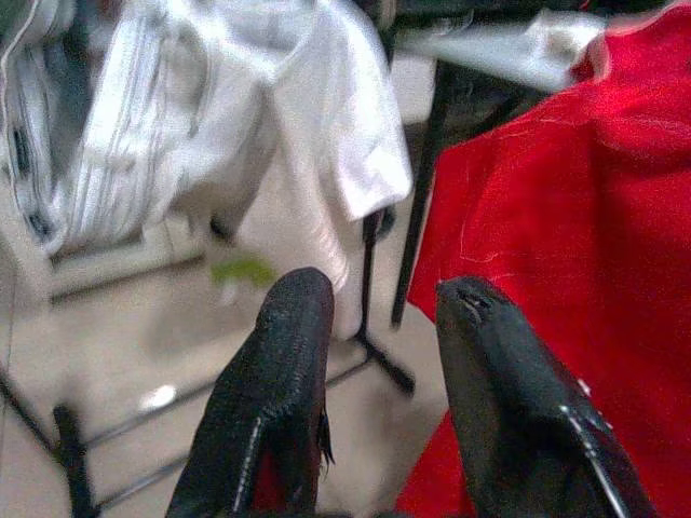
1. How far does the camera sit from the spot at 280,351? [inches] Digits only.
2.7
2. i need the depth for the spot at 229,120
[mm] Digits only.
495
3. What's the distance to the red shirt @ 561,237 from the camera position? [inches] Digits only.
8.5
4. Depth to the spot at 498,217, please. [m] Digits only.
0.228
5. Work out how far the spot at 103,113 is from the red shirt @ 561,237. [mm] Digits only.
462
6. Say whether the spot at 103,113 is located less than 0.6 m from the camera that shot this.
Yes.
